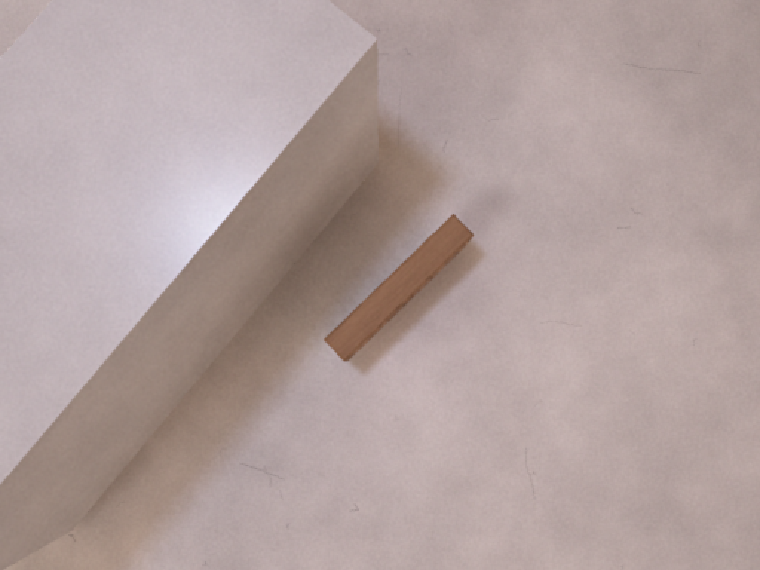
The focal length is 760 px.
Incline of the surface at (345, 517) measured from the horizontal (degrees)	0
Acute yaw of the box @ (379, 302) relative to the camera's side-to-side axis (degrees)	44
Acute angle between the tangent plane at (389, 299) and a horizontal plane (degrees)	0
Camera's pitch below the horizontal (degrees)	84
